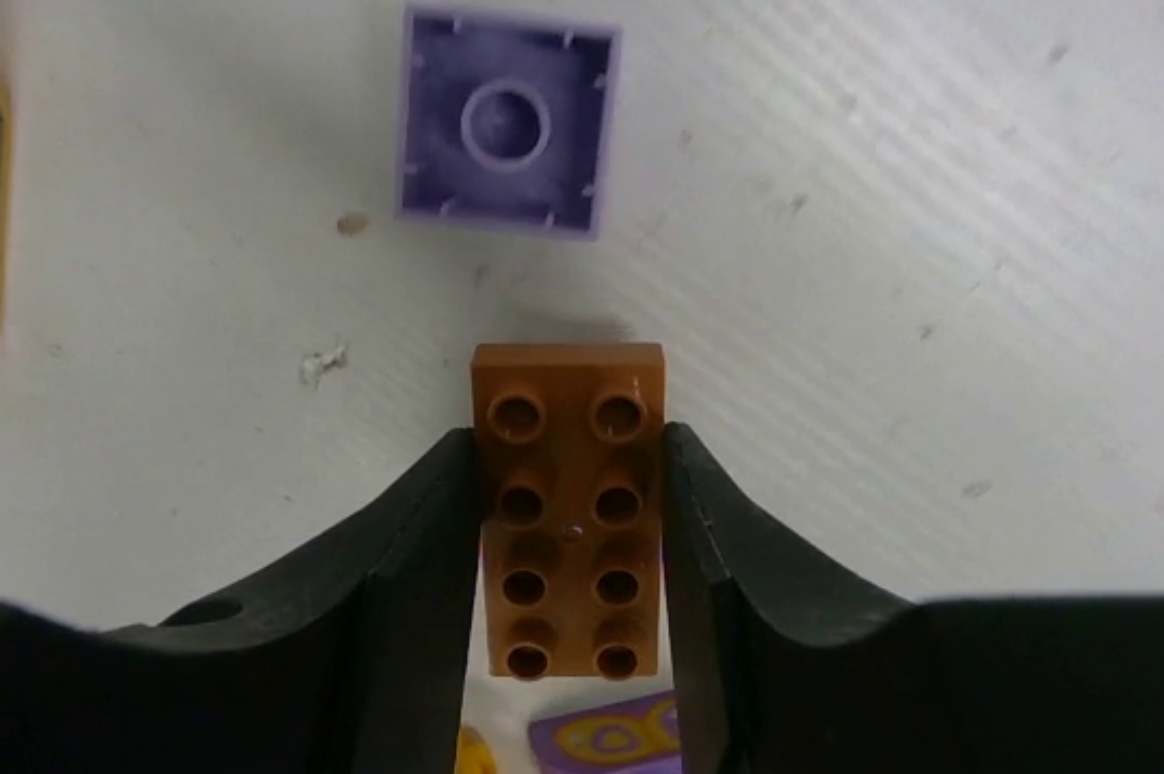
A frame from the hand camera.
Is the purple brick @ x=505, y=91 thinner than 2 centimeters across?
no

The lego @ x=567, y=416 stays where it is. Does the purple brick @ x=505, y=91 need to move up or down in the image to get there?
down

